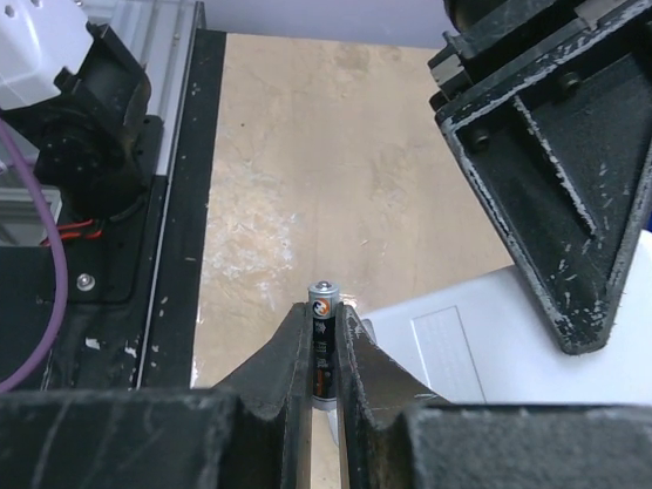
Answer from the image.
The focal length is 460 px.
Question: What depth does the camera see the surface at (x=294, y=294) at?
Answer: 38.8cm

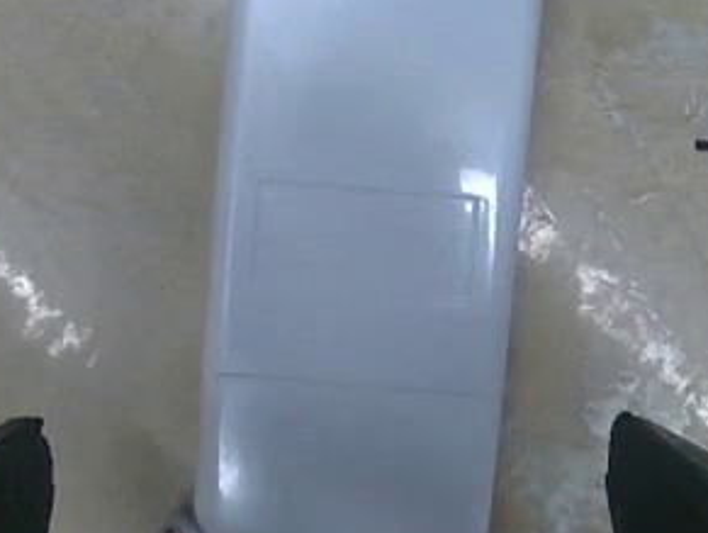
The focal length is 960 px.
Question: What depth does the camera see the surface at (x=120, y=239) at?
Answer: 18.4cm

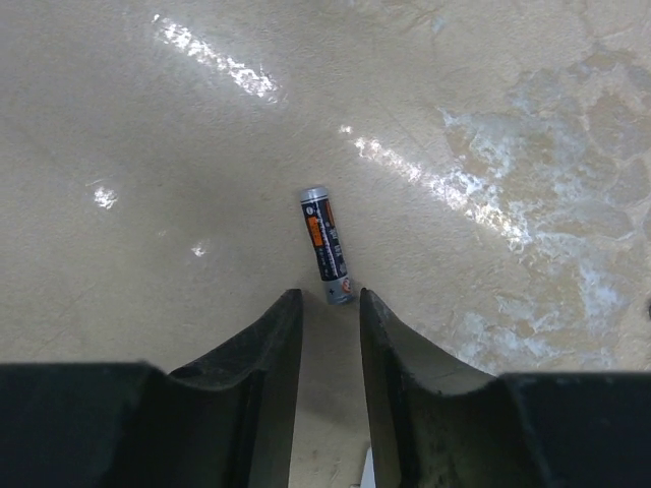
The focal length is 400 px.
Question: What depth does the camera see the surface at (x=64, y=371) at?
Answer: 3.4cm

